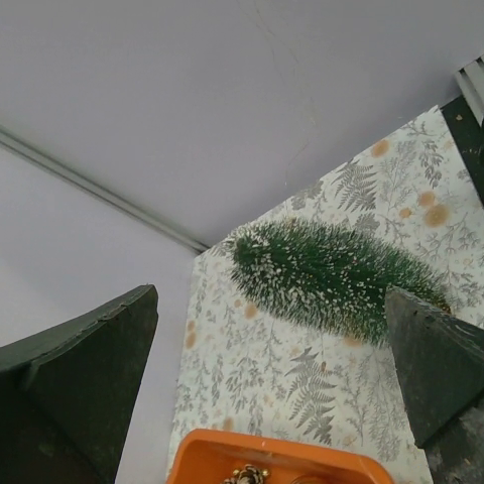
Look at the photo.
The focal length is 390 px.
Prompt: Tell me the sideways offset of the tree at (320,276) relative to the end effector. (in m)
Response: right 0.038

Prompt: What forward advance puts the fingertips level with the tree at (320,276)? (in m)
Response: 0.101

